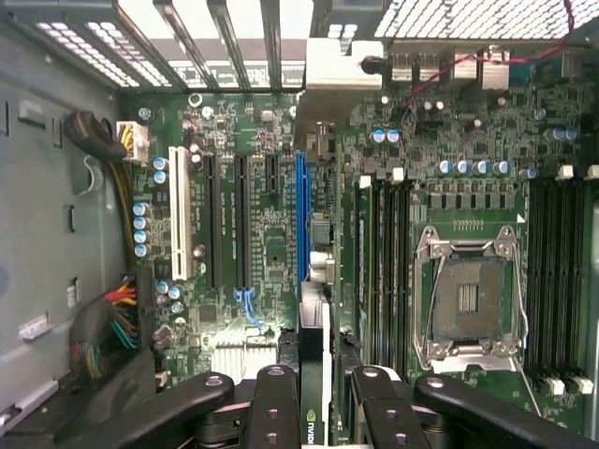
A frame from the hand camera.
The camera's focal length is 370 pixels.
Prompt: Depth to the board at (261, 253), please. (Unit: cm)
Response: I'd say 25.4 cm.

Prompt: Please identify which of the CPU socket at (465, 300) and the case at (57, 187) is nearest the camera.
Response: Should be the case.

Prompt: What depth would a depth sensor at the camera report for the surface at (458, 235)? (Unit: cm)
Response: Somewhere near 25.7 cm.

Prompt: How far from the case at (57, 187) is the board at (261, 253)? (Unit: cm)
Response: ~12.5 cm

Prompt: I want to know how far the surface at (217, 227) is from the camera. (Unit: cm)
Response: Approximately 25.0 cm.

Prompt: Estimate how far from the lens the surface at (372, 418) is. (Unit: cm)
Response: About 8.1 cm.

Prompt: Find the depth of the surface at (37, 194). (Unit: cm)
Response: Close to 16.6 cm.

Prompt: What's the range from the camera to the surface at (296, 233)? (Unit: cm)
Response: 25.4 cm.

